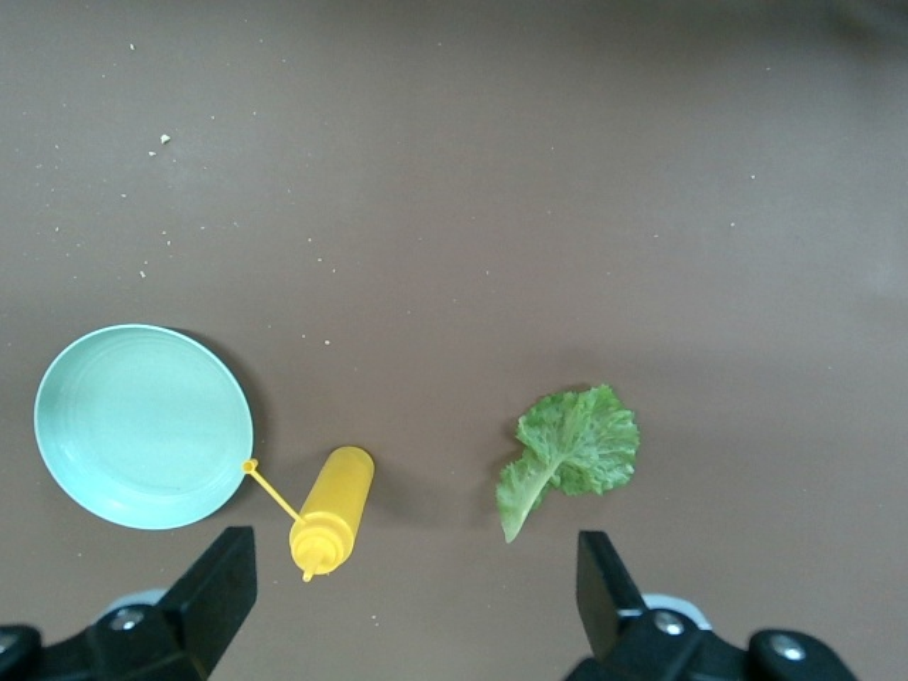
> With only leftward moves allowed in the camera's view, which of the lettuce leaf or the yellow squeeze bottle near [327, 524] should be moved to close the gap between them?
The lettuce leaf
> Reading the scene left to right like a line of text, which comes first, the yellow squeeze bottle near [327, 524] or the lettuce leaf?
The yellow squeeze bottle
